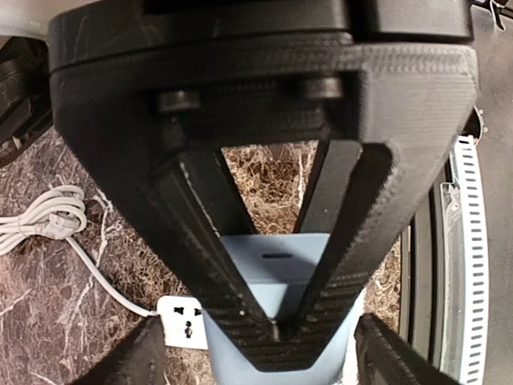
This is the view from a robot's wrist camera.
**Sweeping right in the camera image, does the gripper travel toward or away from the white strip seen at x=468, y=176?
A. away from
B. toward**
B.

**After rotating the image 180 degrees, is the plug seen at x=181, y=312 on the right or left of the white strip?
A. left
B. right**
B.

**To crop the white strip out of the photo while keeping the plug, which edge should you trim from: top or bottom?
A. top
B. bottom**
A.

